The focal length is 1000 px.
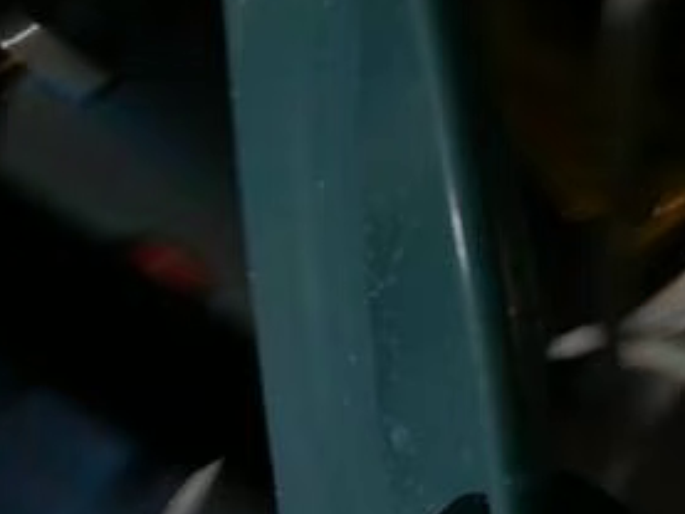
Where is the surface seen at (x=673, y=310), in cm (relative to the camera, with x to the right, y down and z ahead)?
(13.4, 2.1, 39.4)

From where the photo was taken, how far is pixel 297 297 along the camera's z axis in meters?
0.22

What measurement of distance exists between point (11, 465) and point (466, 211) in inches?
23.71

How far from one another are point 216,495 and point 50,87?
0.24 metres

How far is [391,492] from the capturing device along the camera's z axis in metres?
0.17

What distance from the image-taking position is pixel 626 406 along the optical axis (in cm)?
40.6

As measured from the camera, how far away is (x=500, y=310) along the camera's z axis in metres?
0.07

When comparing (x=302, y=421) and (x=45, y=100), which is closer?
(x=302, y=421)

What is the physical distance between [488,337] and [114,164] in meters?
0.36

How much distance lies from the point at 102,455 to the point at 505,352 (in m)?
0.61

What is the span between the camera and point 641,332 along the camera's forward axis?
0.40 m

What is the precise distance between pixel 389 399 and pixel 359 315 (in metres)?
0.02

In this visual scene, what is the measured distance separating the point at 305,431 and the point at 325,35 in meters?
0.08

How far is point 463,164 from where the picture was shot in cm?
7.5

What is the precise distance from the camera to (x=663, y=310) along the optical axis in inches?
15.72

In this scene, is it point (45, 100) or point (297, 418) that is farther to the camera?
point (45, 100)

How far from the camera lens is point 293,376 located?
22.7cm

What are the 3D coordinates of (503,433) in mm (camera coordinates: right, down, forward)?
(12, 13, 71)

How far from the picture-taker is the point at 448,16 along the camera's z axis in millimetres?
80

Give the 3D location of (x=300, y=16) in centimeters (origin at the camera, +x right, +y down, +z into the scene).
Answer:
(-0.7, -4.7, 20.4)
